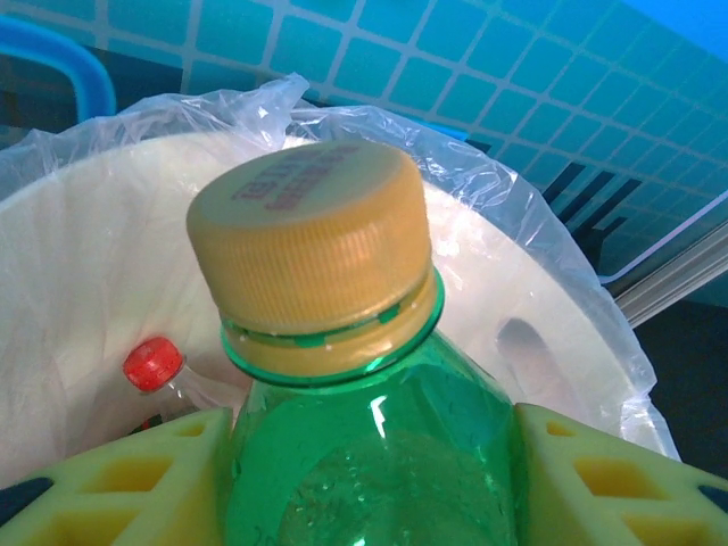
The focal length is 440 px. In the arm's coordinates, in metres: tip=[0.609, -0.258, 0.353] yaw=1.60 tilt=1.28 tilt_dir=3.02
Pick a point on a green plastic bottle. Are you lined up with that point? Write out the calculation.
Green plastic bottle: at (372, 437)
Spot straight below the gripper: (369, 435)
Gap right in the image ≈ -0.010 m
Gap up in the image ≈ -0.012 m
Image right, in the arm's axes = (cos(yaw), sin(yaw)) = (cos(1.60), sin(1.60)) = (-0.029, 1.000)
Image up, in the arm's axes = (-sin(yaw), cos(yaw)) = (-1.000, -0.029)
Move = gap right · image right + gap up · image up = -0.010 · (-0.029, 1.000) + (-0.012) · (-1.000, -0.029) = (0.012, -0.010) m
New position = tip + move = (0.609, -0.258) + (0.012, -0.010) = (0.621, -0.268) m
Length of the move = √(0.012² + (-0.010)²) = 0.016 m
Lined up (within 0.02 m)? 0.016 < 0.02, so yes
